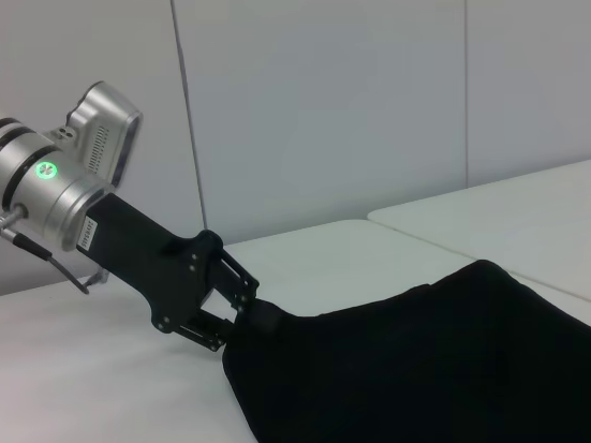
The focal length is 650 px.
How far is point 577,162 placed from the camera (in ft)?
3.33

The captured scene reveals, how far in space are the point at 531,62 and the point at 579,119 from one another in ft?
0.45

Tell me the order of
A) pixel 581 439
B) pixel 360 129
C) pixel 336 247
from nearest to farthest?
pixel 581 439 < pixel 336 247 < pixel 360 129

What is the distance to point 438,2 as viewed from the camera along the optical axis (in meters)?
0.85

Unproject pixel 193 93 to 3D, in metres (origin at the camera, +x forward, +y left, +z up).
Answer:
(0.752, 0.117, 0.147)

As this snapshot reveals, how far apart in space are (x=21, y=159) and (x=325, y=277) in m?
0.30

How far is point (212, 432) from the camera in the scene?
39.9 centimetres

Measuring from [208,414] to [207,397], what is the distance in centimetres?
2.1

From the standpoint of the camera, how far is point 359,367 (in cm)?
44.0

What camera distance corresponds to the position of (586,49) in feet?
3.18

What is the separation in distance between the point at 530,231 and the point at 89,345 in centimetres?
47.0

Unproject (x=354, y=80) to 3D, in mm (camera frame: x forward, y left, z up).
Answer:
(831, -75, 179)

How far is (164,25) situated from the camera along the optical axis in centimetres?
71.9

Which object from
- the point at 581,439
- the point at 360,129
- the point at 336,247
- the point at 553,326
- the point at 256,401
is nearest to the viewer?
the point at 581,439

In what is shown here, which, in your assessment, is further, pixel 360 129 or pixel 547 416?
pixel 360 129

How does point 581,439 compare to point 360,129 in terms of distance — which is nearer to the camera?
point 581,439

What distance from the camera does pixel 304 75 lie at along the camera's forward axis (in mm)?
801

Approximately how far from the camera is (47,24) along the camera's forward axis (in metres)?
0.67

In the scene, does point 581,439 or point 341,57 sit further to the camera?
point 341,57

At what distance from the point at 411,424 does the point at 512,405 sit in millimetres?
62

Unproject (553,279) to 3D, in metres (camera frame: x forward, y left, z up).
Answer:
(0.573, -0.228, -0.051)

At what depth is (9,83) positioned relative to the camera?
67.4 cm

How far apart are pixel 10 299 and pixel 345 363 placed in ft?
1.27
